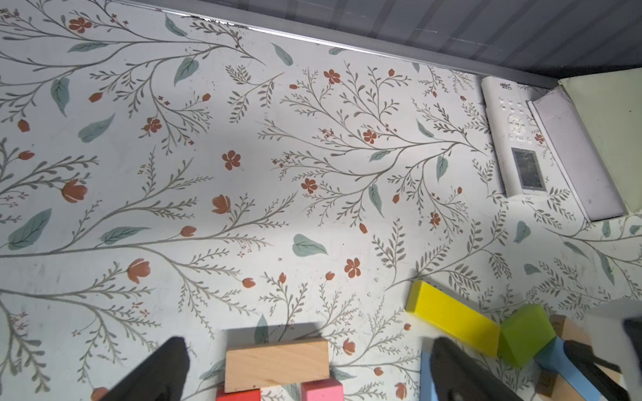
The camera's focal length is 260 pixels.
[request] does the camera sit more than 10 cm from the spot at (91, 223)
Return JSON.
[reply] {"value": true}
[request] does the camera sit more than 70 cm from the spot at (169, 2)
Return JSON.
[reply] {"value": false}
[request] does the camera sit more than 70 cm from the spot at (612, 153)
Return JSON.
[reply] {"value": false}
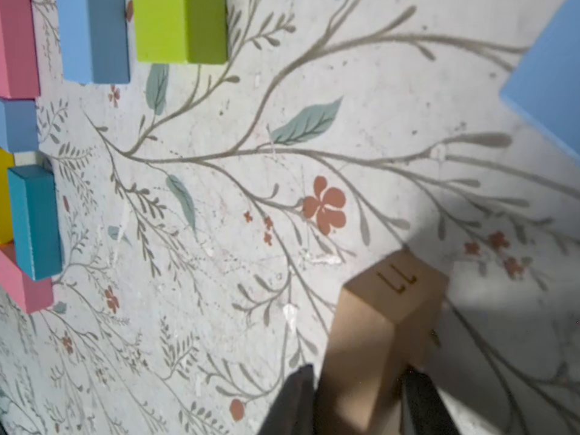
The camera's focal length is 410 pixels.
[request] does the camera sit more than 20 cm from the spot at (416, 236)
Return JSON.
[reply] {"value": false}
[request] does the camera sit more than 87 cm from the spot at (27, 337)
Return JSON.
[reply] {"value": false}
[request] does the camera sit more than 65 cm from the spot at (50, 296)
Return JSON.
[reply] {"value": false}
